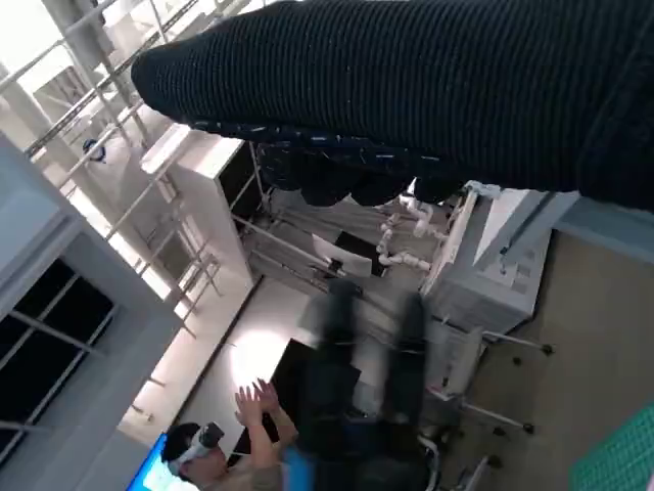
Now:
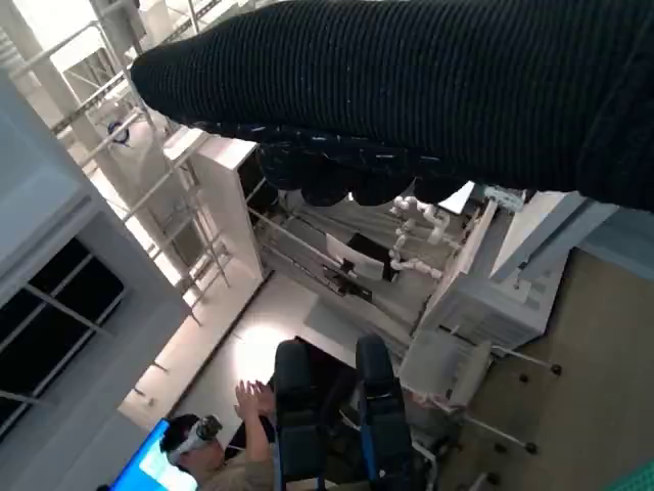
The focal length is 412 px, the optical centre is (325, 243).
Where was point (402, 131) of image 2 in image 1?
on the gripper
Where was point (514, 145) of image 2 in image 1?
on the gripper
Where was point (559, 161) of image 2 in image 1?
on the gripper
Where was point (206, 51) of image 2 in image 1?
on the gripper
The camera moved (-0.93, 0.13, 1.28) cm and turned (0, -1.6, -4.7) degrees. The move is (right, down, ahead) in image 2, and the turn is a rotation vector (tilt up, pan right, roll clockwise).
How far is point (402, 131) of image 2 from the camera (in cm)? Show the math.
Same point in image 1: it moves with the camera, so can't triangulate
Depth by eye ≈ 7.2 cm
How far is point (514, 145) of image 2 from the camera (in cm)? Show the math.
Same point in image 1: it moves with the camera, so can't triangulate
Depth by eye ≈ 6.5 cm
